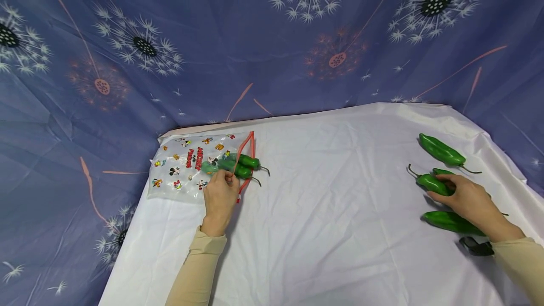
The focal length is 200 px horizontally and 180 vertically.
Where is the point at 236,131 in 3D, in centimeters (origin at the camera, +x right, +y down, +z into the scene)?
(-11.8, -8.6, 67.5)

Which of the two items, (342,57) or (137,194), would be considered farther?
(137,194)

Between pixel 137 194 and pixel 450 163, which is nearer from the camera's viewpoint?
pixel 450 163

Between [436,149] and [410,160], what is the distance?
7.4cm

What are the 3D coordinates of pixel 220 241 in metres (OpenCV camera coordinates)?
(-0.105, 0.201, 0.407)

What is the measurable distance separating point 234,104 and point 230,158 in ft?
0.60

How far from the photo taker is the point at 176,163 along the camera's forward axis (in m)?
0.57

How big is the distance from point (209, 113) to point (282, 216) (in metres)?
0.42

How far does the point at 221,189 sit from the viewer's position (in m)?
0.44

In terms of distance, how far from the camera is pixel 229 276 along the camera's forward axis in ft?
1.45

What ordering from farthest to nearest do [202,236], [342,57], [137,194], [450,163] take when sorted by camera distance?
[137,194]
[450,163]
[342,57]
[202,236]

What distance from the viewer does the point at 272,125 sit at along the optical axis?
68.7 centimetres

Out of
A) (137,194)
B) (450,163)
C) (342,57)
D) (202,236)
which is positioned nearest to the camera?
(202,236)

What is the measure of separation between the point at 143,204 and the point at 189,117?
328mm

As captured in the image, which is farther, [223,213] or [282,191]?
[282,191]

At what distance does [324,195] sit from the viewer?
0.53m

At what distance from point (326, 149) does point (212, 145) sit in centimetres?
34.6

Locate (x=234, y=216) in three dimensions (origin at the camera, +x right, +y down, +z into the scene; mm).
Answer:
(-95, 181, 511)

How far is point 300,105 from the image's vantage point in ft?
2.04

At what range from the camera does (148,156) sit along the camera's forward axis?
25.19 inches

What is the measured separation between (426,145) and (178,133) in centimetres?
78.5

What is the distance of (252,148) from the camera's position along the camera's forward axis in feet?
2.01

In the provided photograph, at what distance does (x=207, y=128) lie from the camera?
70.8 centimetres
